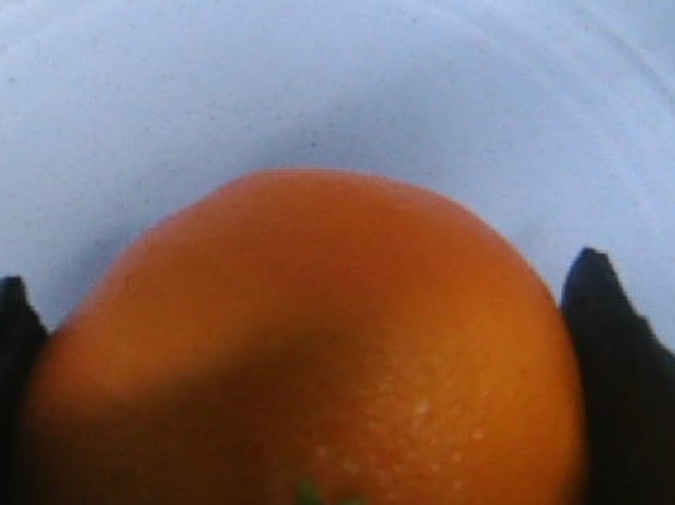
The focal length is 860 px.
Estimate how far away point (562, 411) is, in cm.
9.6
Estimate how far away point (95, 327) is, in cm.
9.8
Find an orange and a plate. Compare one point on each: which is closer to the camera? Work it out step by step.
Orange: pixel (322, 353), depth ~ 8.7 cm
Plate: pixel (107, 2), depth ~ 17.9 cm
Compare the depths: 8.7 < 17.9
Closer to the camera: orange
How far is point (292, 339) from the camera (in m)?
0.09
